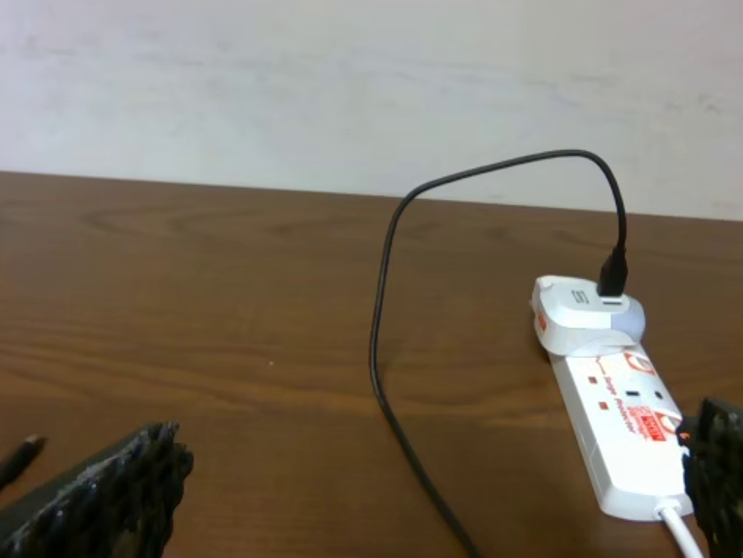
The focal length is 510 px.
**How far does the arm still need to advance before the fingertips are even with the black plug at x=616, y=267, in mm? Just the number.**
236

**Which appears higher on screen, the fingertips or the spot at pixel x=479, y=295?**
the spot at pixel x=479, y=295

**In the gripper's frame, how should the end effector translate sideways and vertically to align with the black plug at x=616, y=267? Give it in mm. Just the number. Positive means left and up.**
-129, -65

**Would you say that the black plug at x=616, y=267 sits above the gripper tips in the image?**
yes

